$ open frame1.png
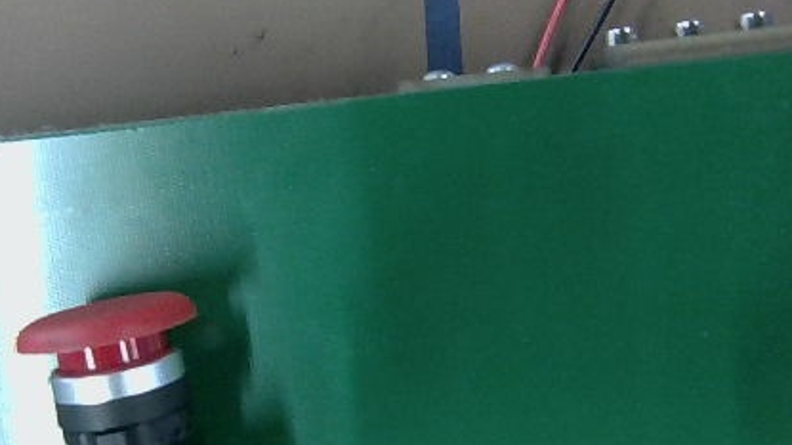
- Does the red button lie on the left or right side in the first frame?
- left
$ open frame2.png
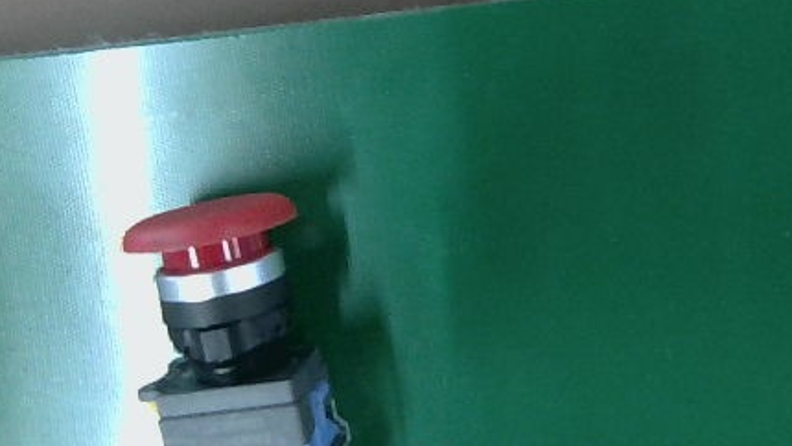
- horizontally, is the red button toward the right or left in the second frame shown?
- left
